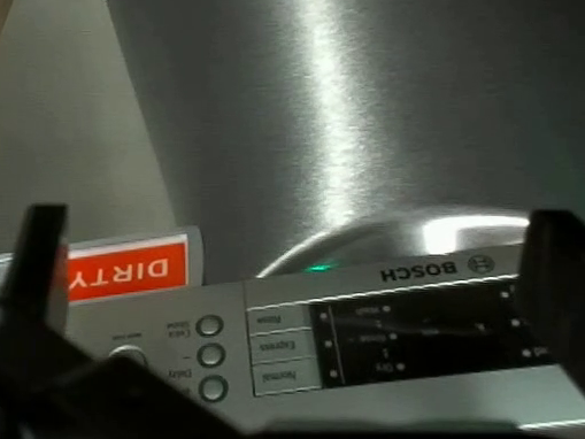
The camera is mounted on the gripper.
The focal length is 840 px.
Judging by depth only, is the point at x=501, y=78 nearer to the viewer than the point at x=498, y=212?
no
distance from camera to the point at x=346, y=403? In inches, please. Leave out the unit.
14.8
Which has the lower depth value, the point at x=495, y=156 or the point at x=389, y=21?
point at x=495, y=156
